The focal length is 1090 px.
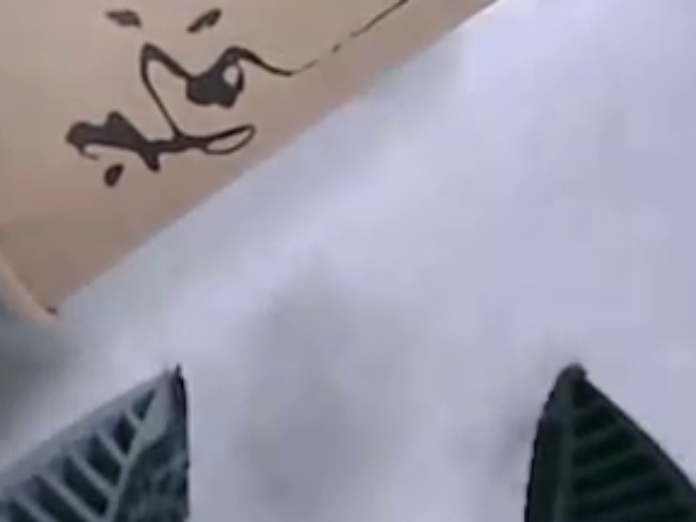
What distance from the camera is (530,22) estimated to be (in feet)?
0.571

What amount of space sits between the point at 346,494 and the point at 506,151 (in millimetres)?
57

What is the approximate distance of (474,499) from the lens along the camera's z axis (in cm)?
15.9

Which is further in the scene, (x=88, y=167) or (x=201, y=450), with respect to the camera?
(x=201, y=450)

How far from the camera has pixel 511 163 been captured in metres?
0.169

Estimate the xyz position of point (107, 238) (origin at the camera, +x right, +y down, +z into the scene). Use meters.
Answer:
(-0.029, -0.003, 0.131)

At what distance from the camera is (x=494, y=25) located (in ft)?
0.574

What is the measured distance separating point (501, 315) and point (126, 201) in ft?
0.204

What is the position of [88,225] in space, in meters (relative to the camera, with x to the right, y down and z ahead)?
(-0.031, -0.004, 0.127)

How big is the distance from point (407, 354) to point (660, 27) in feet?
0.206

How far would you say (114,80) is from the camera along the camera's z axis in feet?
0.393

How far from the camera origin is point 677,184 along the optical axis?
165mm

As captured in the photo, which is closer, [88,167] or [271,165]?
[88,167]

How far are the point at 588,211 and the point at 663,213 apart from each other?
0.010 metres

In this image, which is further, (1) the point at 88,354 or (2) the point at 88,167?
(1) the point at 88,354

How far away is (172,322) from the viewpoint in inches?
6.77

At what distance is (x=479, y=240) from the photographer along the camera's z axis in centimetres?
16.7

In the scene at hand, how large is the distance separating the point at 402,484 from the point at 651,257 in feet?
0.159

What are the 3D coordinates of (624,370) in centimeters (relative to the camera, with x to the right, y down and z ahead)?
(3.9, 1.5, 15.9)

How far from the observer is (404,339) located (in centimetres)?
16.5

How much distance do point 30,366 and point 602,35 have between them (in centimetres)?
10.5
